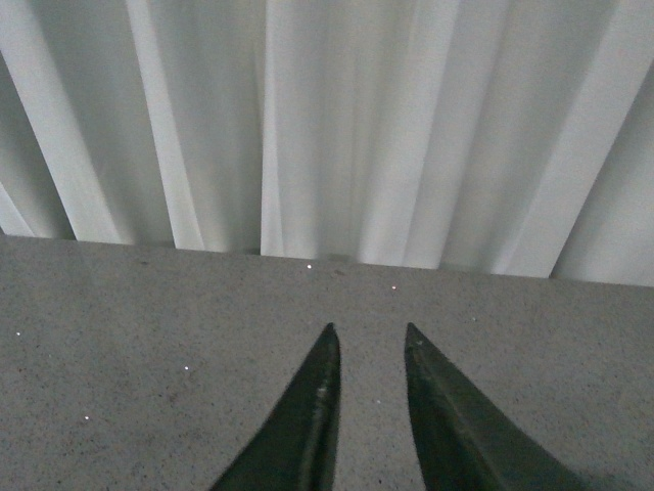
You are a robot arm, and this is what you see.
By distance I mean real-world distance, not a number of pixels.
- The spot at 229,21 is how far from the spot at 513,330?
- Estimated: 49.8 cm.
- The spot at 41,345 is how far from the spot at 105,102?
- I'd say 30.1 cm.
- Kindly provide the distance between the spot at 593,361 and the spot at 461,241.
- About 22.3 cm.
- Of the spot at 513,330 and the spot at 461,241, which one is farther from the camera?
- The spot at 461,241 is further.
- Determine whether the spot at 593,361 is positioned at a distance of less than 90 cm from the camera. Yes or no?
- yes
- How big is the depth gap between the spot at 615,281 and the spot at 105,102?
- Roughly 9.0 cm farther from the camera.
